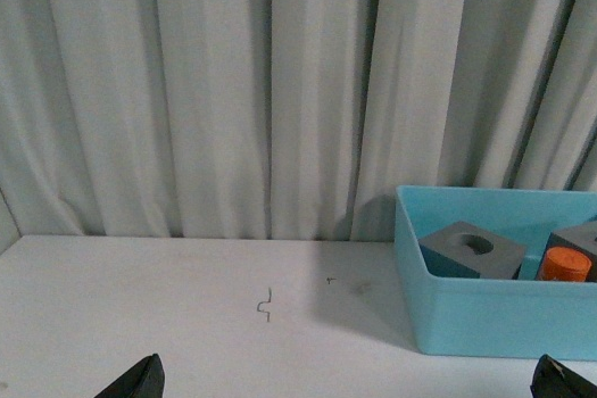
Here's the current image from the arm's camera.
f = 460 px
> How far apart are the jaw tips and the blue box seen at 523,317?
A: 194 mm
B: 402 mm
B
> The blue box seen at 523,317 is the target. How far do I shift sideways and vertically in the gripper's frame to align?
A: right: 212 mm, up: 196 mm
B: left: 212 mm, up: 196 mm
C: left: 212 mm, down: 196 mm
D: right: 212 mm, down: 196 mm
D
